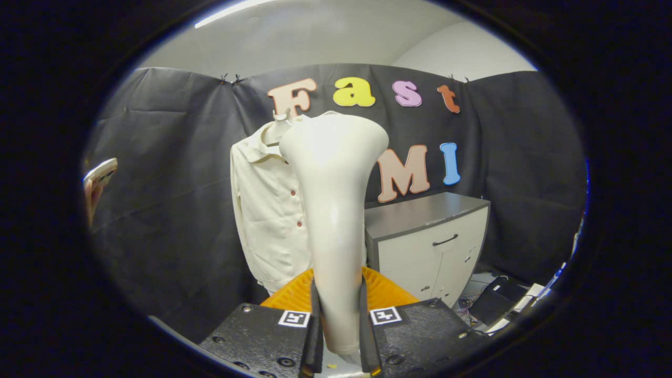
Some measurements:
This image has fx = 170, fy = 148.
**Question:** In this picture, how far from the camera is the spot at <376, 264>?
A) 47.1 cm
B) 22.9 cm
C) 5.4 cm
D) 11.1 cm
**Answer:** A)

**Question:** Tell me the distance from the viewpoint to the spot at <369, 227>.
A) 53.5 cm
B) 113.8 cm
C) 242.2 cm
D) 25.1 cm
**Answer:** A)

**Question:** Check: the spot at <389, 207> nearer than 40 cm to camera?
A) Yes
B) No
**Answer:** B)

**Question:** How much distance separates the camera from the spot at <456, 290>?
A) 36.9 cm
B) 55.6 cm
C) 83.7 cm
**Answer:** B)

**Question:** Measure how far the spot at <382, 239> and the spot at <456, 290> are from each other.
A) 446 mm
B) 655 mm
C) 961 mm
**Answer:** B)

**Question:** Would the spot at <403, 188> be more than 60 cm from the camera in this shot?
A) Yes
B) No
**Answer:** A)

